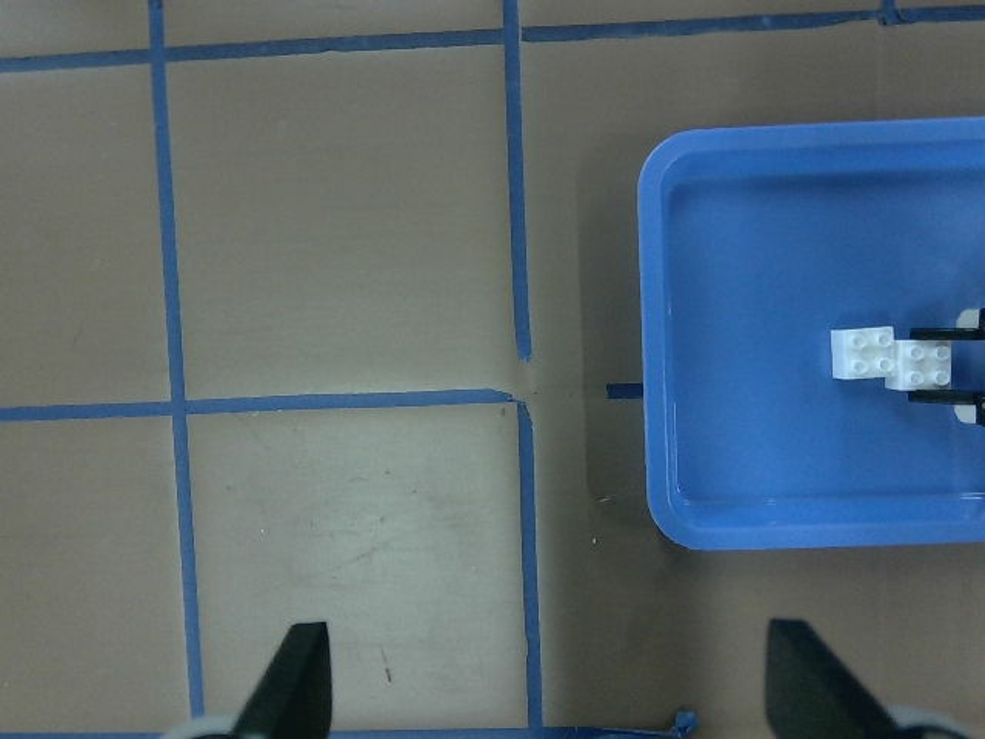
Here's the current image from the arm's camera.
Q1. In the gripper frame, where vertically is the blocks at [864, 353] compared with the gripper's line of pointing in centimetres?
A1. up: 3.6

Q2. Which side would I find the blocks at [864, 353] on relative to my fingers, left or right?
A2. right

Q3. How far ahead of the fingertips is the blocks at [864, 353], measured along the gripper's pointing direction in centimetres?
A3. 30.4

